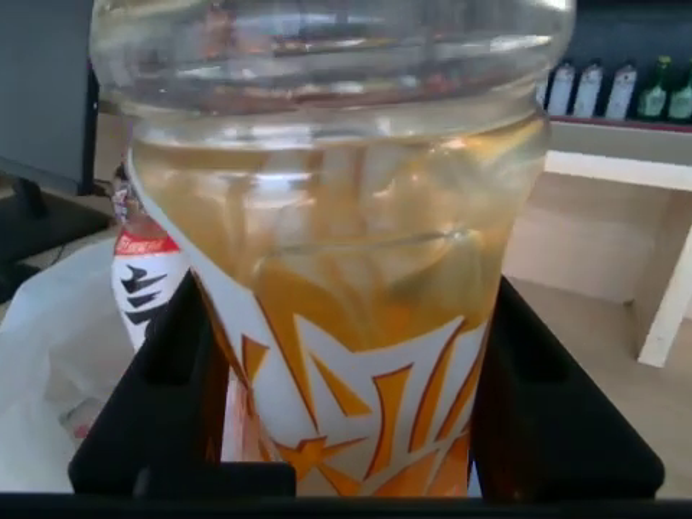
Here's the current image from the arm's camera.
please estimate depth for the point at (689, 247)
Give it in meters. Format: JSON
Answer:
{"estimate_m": 0.392}
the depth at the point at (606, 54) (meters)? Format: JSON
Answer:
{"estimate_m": 1.728}
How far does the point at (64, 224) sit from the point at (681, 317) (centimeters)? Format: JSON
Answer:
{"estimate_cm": 71.7}
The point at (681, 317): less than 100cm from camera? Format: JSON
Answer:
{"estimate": true}
